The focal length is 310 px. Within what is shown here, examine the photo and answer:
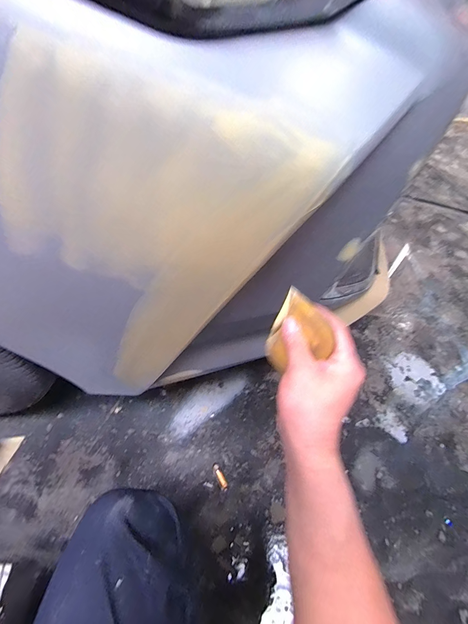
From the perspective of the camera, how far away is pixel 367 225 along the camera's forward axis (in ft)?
1.224

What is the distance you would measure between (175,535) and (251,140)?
43.8cm

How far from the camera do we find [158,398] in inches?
28.06

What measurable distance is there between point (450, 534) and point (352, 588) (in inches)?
20.16

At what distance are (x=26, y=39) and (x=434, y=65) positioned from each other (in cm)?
35.4

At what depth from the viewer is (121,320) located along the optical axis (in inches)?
12.13

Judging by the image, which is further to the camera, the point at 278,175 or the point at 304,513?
the point at 304,513

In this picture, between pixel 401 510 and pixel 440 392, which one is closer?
pixel 401 510

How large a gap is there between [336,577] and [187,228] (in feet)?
0.997

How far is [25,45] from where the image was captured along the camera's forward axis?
0.149 metres

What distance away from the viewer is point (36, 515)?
0.584m

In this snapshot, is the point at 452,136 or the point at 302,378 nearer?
the point at 302,378

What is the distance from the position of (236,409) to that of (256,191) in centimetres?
58.4

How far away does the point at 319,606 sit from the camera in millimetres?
254

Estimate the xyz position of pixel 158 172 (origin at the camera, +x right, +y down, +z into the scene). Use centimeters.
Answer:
(-4.8, -8.9, 19.5)

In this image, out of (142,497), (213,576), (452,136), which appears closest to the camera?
(142,497)

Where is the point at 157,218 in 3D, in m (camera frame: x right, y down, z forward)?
(-0.054, -0.066, 0.215)

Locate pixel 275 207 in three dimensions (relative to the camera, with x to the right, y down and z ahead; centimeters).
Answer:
(3.1, -7.9, 23.1)

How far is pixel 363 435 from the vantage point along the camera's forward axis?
690mm

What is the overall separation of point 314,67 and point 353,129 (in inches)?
2.06

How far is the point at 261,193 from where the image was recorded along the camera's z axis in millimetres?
220

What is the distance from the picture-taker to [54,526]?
576mm

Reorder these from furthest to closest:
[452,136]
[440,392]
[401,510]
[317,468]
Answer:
[452,136], [440,392], [401,510], [317,468]
